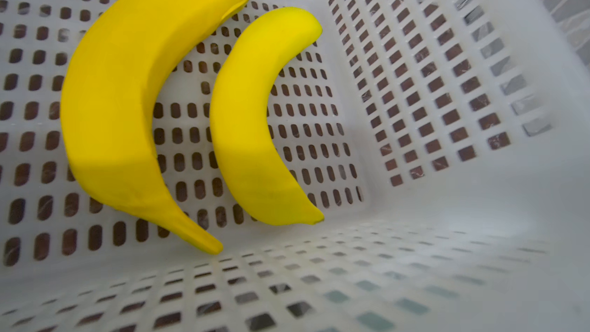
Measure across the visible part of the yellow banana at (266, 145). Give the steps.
Actual span ~ 13.3 cm
Opposite edges: (265, 14), (267, 223)
Apparent span = sqrt((267 - 265)**2 + (223 - 14)**2) = 209 px
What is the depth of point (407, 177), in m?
0.16
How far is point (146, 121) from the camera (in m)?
0.11
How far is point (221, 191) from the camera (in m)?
0.14
